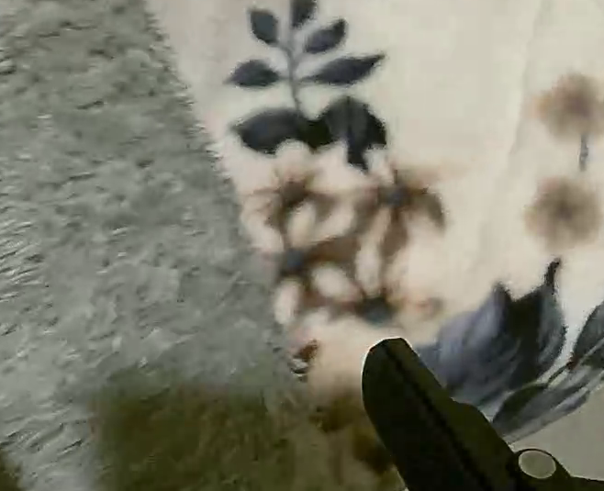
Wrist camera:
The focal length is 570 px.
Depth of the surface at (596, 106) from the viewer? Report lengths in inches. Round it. about 8 in
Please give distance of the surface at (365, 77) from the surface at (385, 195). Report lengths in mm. about 45 mm
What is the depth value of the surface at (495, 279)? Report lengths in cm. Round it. about 20 cm
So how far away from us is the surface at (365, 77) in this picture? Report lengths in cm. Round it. about 21 cm
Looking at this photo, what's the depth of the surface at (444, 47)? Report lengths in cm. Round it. about 20 cm
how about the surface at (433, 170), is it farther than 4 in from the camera yes
